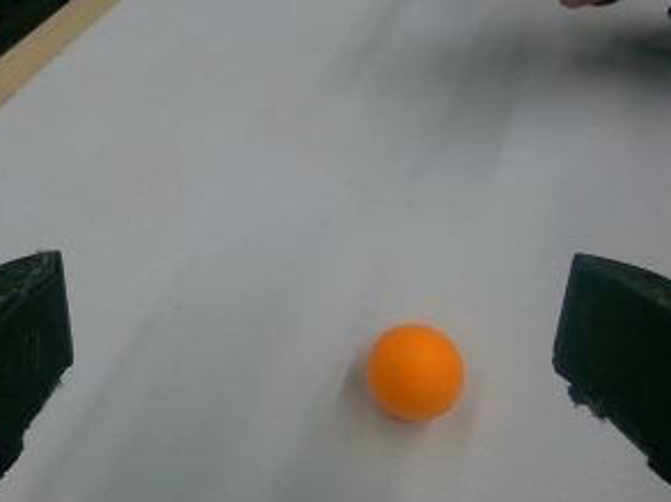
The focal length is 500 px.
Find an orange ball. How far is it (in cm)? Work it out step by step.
Position in the image: (415, 356)
Edges: (415, 324), (415, 420)
Size in pixels = 420 - 324 = 96 px
Actual size ~ 3.9 cm
Depth = focal length * actual size / size in pixels = 500 * 3.9 / 96 = 20.3 cm
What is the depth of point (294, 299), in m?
0.271
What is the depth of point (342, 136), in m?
0.346
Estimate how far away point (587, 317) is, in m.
0.080
